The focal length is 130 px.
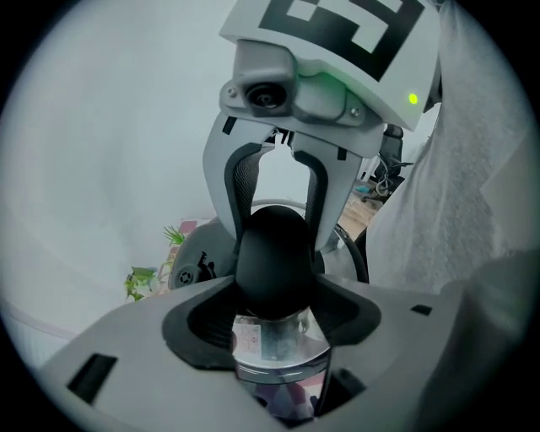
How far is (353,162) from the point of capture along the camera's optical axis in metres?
0.067

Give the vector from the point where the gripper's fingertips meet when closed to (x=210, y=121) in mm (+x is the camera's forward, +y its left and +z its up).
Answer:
(252, 217, 375)

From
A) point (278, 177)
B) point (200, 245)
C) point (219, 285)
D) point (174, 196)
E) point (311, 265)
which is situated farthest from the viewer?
point (278, 177)

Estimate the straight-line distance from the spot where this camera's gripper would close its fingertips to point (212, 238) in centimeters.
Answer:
8.1

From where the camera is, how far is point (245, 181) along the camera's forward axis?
104 millimetres

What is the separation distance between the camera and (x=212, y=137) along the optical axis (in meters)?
0.075

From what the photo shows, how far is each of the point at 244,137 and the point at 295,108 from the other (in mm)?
35

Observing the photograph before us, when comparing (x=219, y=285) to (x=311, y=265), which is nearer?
(x=219, y=285)

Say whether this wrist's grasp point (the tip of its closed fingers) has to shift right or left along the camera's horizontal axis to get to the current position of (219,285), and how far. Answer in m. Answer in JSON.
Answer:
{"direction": "left", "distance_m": 0.047}

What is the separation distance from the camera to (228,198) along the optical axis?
0.094 meters

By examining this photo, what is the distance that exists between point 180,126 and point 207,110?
10.1 cm

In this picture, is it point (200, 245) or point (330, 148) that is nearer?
point (330, 148)

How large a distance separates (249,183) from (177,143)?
16.23 inches

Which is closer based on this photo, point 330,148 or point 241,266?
point 330,148

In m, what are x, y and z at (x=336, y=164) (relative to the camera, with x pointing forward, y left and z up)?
(0.070, -0.040, 0.030)

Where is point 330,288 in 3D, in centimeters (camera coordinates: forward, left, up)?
(8.2, -4.4, -5.6)

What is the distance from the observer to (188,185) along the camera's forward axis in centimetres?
43.7

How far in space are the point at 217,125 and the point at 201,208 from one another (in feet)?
1.752

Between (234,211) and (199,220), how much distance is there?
0.481 meters

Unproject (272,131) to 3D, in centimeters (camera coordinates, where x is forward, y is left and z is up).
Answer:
(7.0, -0.1, 5.0)

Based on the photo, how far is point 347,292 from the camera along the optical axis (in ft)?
0.221

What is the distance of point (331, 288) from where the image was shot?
81mm

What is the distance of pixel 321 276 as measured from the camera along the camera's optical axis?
0.102 metres

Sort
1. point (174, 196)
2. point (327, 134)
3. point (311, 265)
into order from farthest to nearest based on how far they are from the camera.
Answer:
point (174, 196) → point (311, 265) → point (327, 134)

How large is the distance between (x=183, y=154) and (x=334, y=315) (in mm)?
530

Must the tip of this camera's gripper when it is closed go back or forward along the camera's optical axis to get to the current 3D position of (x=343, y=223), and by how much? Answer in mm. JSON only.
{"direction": "forward", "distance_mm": 1249}

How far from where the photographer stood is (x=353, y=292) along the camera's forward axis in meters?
0.064
